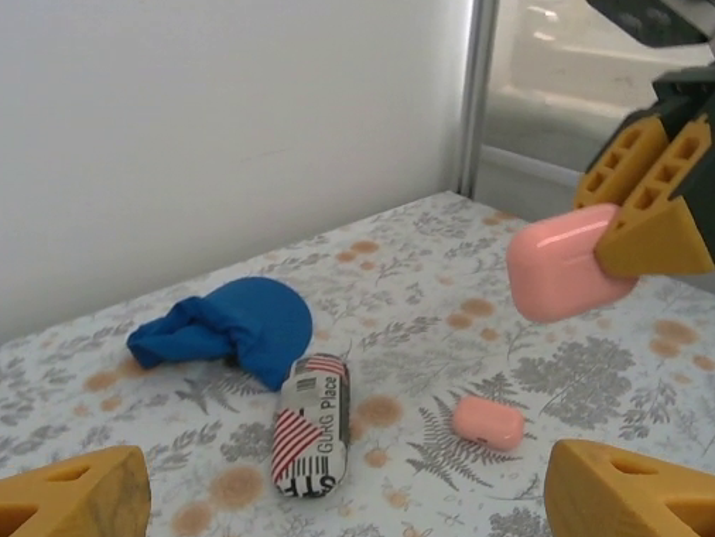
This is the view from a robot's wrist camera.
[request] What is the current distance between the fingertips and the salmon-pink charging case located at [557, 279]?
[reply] 0.166 meters.
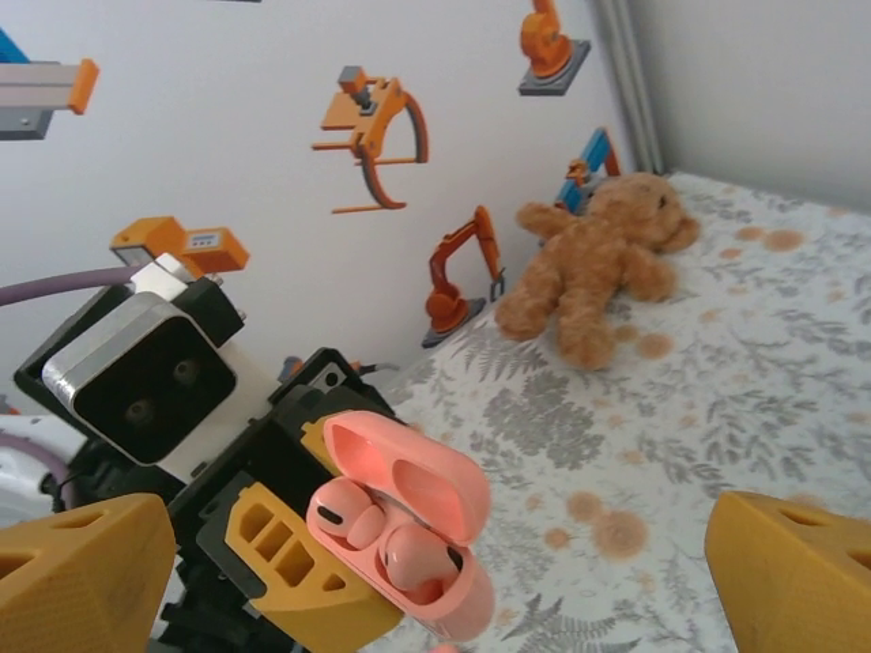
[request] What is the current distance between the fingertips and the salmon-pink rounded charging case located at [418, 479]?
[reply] 0.047 meters.
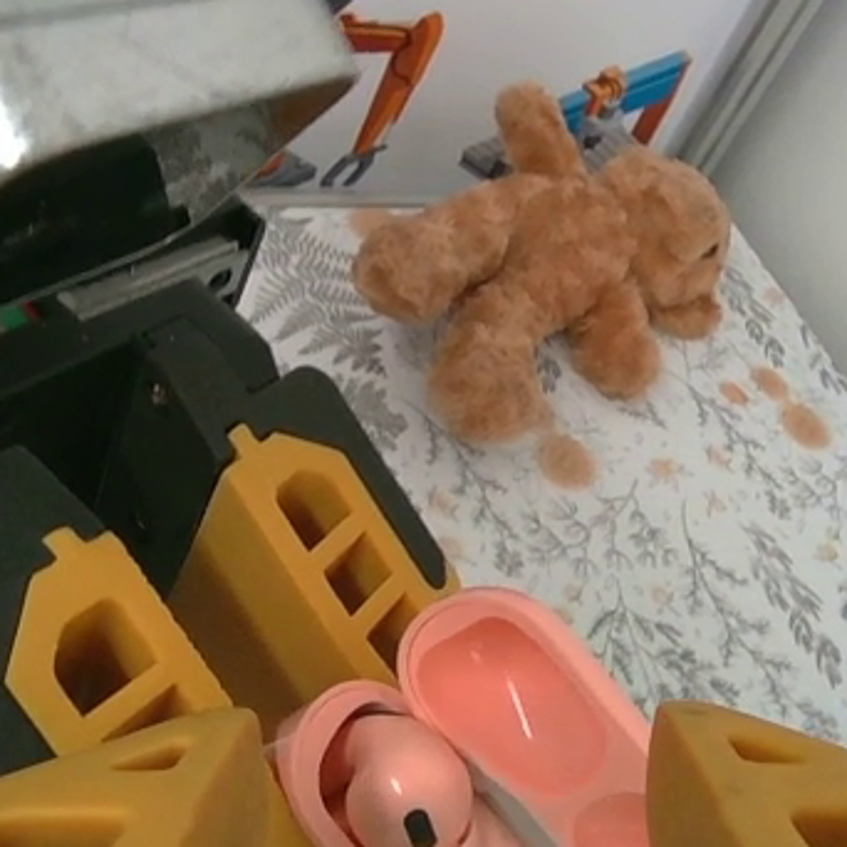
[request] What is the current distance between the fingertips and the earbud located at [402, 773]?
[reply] 0.026 meters.
